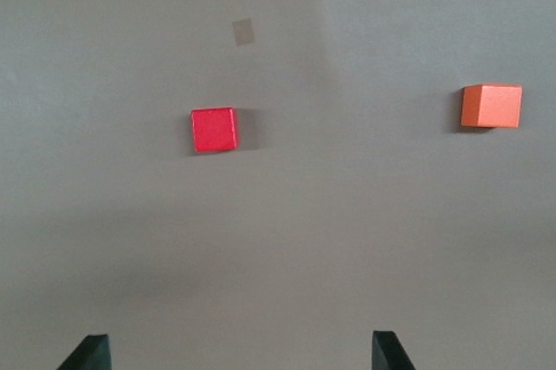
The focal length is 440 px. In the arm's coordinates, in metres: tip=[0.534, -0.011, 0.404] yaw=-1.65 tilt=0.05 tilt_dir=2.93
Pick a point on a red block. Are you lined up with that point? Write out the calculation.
Red block: pixel (214, 123)
Where the gripper would land: (266, 178)
Gap right in the picture ≈ -0.058 m
Gap up in the picture ≈ 0.071 m
Picture right, in the arm's axes = (cos(yaw), sin(yaw)) = (cos(-1.65), sin(-1.65)) = (-0.079, -0.997)
Picture up, in the arm's axes = (-sin(yaw), cos(yaw)) = (0.997, -0.079)
Move = gap right × picture right + gap up × picture up = -0.058 × (-0.079, -0.997) + 0.071 × (0.997, -0.079) = (0.075, 0.052) m
Target = tip + move = (0.534, -0.011) + (0.075, 0.052) = (0.609, 0.041) m
Length of the move = √(0.075² + 0.052²) = 0.091 m
Lined up (within 0.02 m)? 0.091 ≥ 0.02, so no
